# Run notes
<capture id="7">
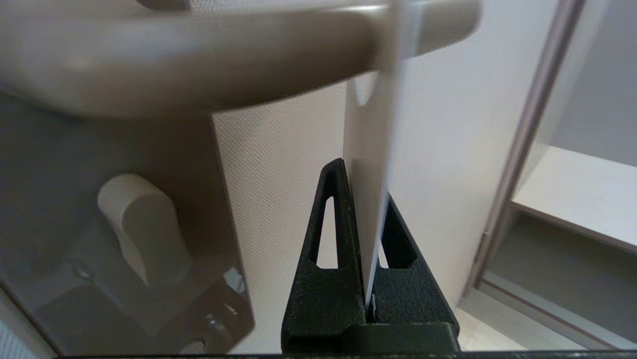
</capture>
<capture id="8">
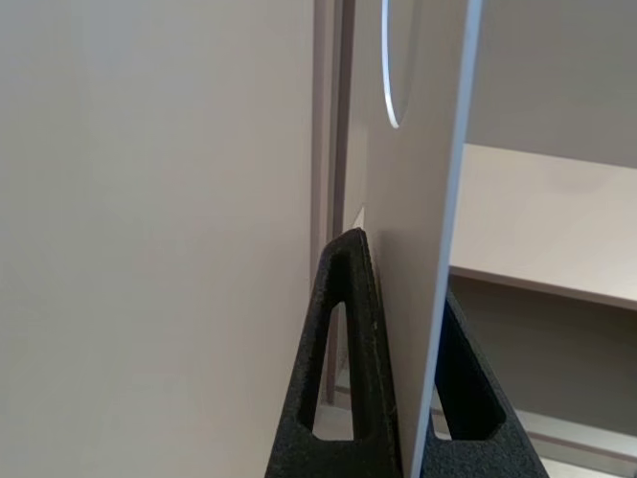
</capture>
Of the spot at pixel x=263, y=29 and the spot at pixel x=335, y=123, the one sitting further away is the spot at pixel x=335, y=123.
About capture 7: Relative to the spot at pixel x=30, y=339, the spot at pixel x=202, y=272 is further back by 0.058 metres.
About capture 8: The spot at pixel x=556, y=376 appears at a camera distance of 1.172 metres.
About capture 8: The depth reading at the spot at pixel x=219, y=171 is 0.607 metres.
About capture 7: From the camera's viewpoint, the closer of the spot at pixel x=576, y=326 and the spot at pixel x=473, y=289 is the spot at pixel x=576, y=326.
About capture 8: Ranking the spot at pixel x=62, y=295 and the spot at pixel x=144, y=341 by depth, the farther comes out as the spot at pixel x=144, y=341.
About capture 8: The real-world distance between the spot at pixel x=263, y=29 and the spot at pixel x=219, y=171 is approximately 0.168 metres.
